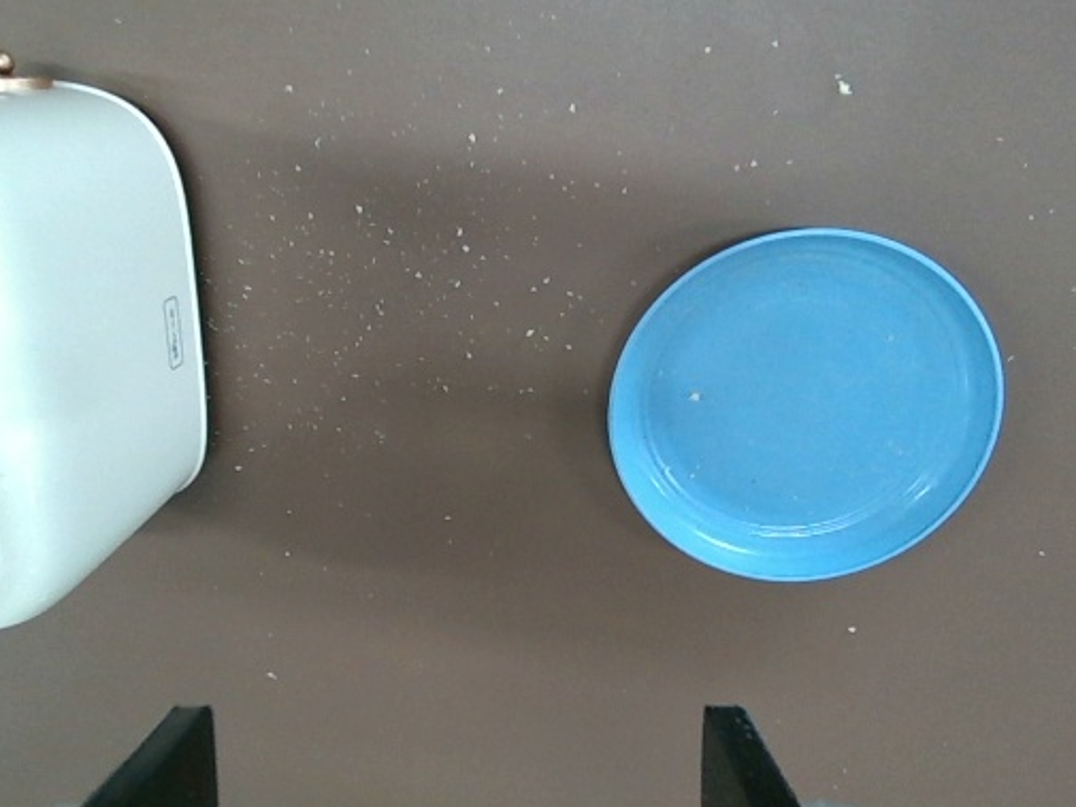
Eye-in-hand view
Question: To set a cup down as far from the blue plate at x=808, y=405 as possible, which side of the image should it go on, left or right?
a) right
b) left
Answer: b)

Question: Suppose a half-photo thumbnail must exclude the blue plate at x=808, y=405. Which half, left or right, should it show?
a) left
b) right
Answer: a)

